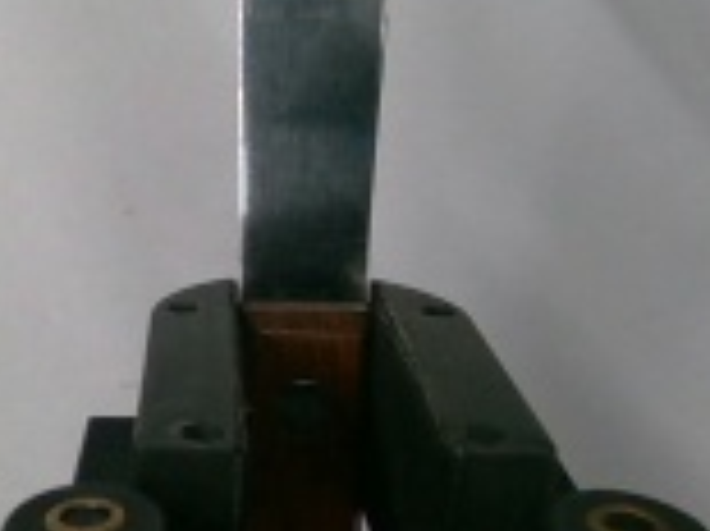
If you measured from the camera, would the spot at <158, 272> or the knife located at <322, 16> be closer?

knife located at <322, 16>

distance from camera to the spot at <671, 102>, in m? No need to be exact. Just the number.

0.16

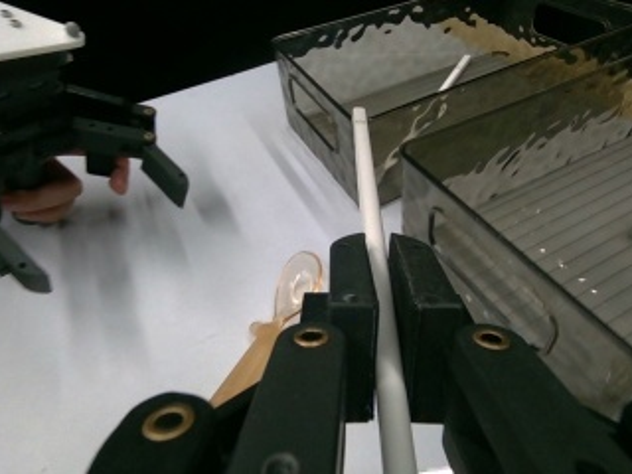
If you measured from the camera, would the spot at <265, 162> or the spot at <538, 147> be closer?

spot at <538, 147>

distance from camera to the spot at <4, 48>, in m? No need to be exact. Just the number.

0.21

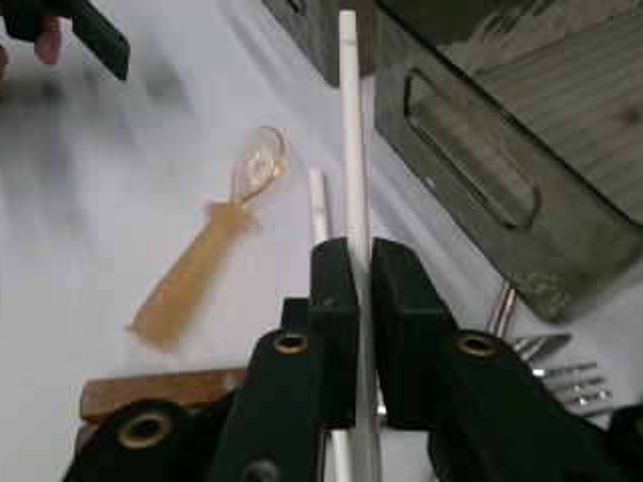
If you measured from the camera, would the spot at <163, 99> or the smoky plastic bin located at <481, 215> be closer?

smoky plastic bin located at <481, 215>

distance from camera to the amber plastic spoon located at <199, 258>, in m? No need to be exact. Just the number.

0.21

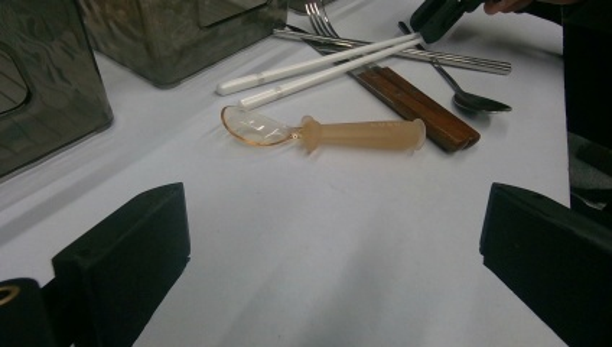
If you measured from the camera, would the spot at <322, 203> or the spot at <261, 13> be closer?

spot at <322, 203>

distance from camera to the spot at <351, 28>, in m? No need to be exact. Just the number.

0.33

